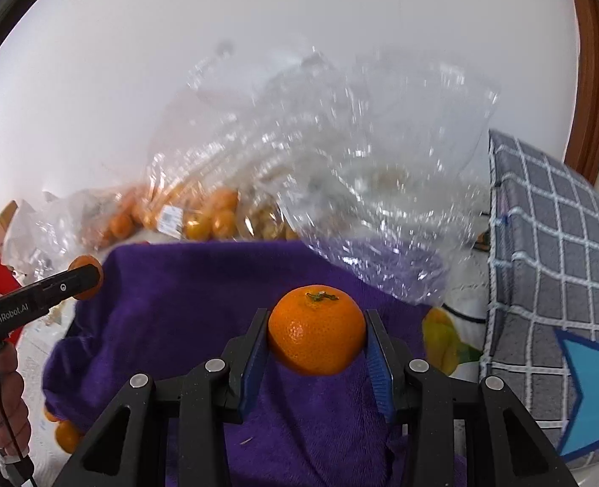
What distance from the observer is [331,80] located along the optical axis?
254 millimetres

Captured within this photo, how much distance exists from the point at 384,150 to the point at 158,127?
0.289 m

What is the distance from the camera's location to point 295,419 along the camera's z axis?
0.469 ft

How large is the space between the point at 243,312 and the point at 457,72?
9.50 inches

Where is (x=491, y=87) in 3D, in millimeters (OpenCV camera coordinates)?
(114, -96, 104)

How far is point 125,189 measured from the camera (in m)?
0.372

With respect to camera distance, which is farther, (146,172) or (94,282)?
(146,172)

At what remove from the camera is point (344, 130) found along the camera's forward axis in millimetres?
213

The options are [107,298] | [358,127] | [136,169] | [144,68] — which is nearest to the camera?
[358,127]

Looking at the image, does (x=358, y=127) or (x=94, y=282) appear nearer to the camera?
(x=94, y=282)

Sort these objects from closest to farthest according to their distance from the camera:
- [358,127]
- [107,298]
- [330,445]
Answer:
[330,445] < [358,127] < [107,298]

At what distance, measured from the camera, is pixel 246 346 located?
0.087 meters

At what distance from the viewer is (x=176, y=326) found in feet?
0.704

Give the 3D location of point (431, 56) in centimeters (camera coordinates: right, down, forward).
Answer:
(16.3, -24.2, 23.7)

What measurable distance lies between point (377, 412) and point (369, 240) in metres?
0.129

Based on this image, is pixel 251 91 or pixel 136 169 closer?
pixel 251 91

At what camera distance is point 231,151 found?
0.303 metres

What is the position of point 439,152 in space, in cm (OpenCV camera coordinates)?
(9.6, -6.4, 15.5)

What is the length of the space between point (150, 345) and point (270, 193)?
194 mm

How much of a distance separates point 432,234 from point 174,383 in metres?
0.191

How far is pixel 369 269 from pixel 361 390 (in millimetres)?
87

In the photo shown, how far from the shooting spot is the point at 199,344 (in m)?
0.199

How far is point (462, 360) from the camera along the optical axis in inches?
6.09
